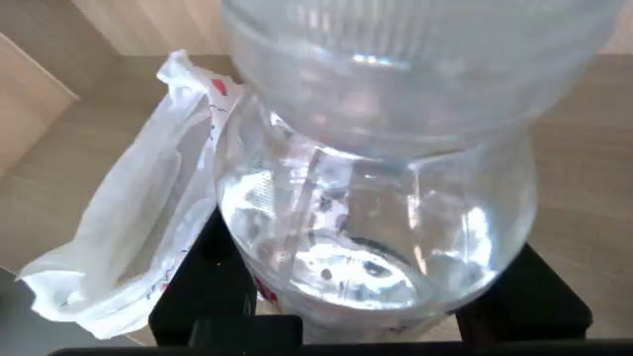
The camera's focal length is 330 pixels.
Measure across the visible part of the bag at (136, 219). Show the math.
Actual span ≈ 30.8 cm
Opposite edges: (68, 320), (232, 81)
Span in the image = √((232 − 68)² + (320 − 81)²) = 290 px
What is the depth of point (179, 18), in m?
0.570
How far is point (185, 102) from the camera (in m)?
0.459
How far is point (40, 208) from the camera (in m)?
0.525
